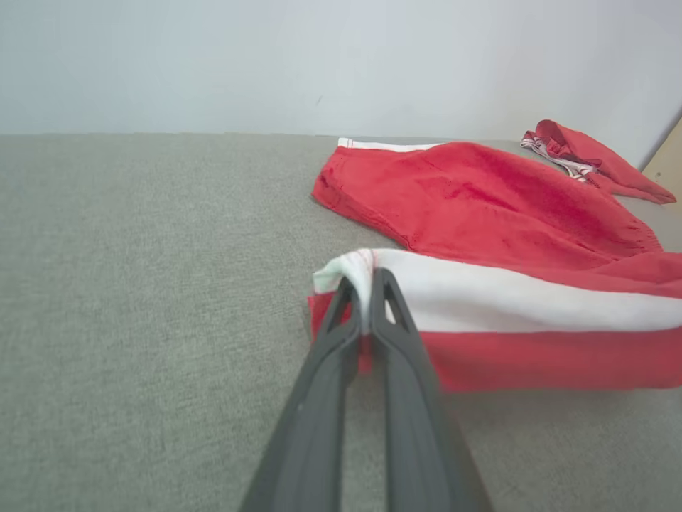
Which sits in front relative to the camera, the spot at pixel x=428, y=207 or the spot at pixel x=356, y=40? the spot at pixel x=428, y=207
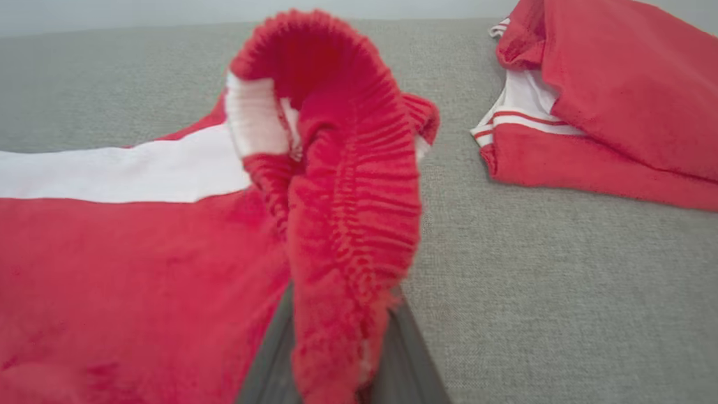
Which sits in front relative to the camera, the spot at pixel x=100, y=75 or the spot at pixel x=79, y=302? the spot at pixel x=79, y=302
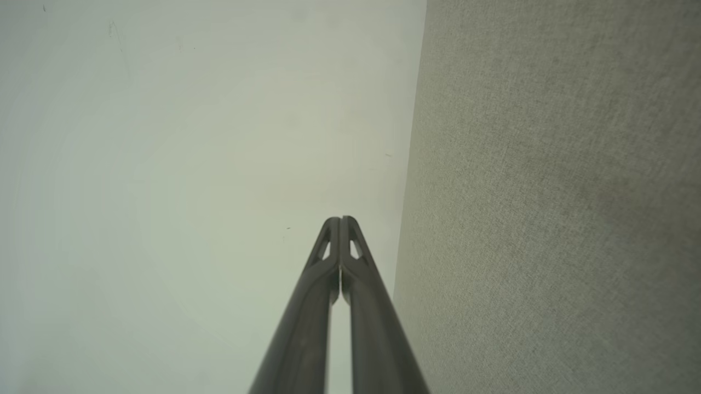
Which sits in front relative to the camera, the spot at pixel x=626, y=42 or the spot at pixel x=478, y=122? the spot at pixel x=626, y=42
